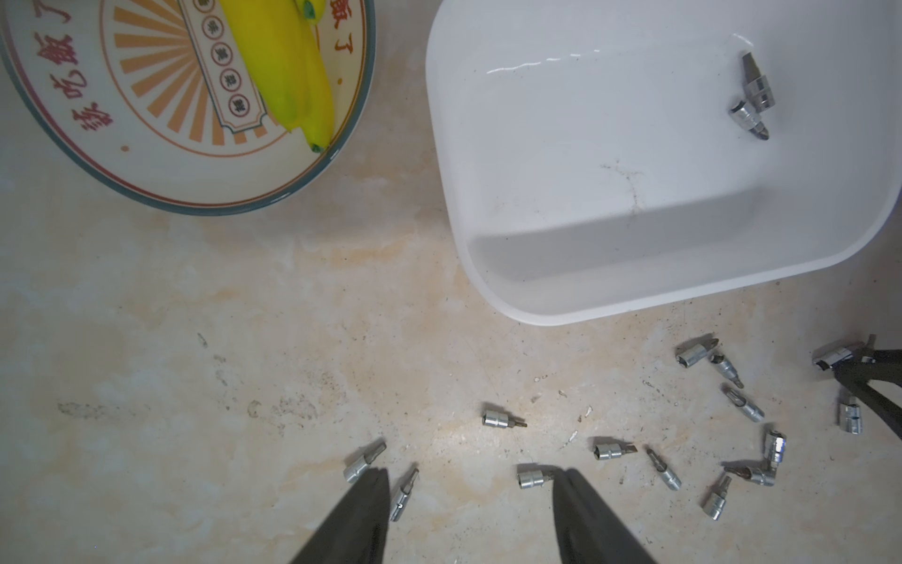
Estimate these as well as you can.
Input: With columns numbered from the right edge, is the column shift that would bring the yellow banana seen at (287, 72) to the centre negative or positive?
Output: Negative.
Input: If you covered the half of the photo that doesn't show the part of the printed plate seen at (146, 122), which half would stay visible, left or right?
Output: Left.
